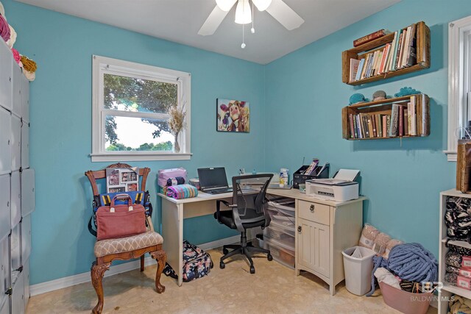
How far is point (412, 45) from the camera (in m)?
1.942
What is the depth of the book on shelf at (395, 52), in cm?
201.0
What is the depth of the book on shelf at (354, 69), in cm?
240.0
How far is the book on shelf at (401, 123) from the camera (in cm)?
202.9
